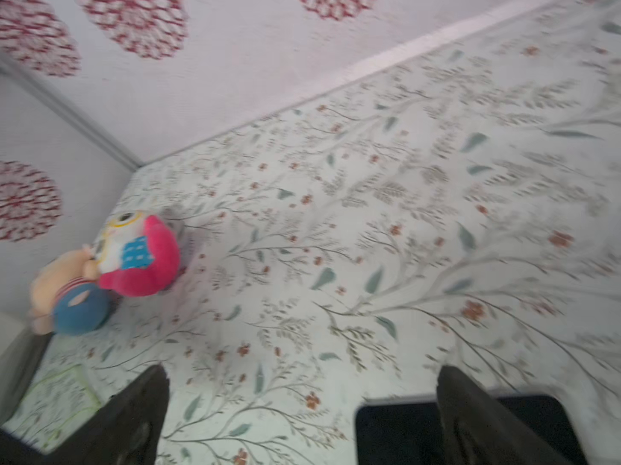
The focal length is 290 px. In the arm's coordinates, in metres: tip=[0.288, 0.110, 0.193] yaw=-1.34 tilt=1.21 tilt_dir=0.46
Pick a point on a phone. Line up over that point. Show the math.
Phone: pixel (399, 440)
Spot straight below the gripper: (426, 436)
Gap right in the image ≈ -0.020 m
Gap up in the image ≈ -0.001 m
Image right, in the arm's axes = (cos(yaw), sin(yaw)) = (cos(-1.34), sin(-1.34)) = (0.229, -0.973)
Image up, in the arm's axes = (-sin(yaw), cos(yaw)) = (0.973, 0.229)
Move = gap right × image right + gap up × image up = -0.020 × (0.229, -0.973) + (-0.001) × (0.973, 0.229) = (-0.006, 0.019) m
New position = tip + move = (0.288, 0.110) + (-0.006, 0.019) = (0.282, 0.129) m
Distance to move = √((-0.006)² + 0.019²) = 0.01992 m
Already lined up (within 0.02 m)? 0.01992 < 0.02, so yes
